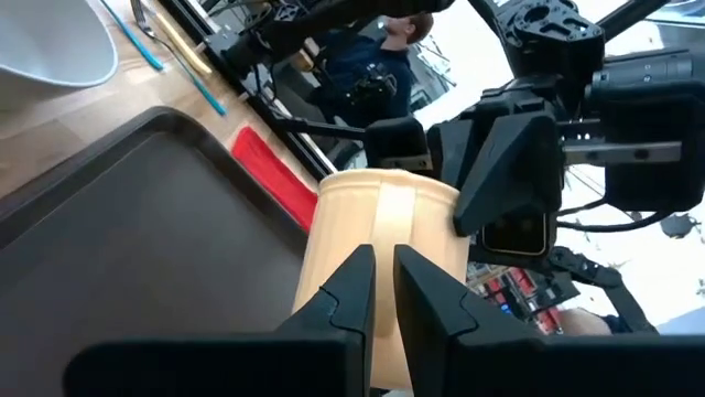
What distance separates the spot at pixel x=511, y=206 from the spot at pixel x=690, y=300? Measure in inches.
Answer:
174.2 in.
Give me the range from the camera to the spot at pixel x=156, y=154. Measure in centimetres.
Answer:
37.9 cm.
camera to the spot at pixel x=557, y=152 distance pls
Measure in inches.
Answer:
7.6 in.
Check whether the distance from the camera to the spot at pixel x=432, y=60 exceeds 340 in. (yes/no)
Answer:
No.
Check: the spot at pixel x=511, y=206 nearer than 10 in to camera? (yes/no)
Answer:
Yes.
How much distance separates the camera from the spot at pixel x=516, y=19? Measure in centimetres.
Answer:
29.9 cm.
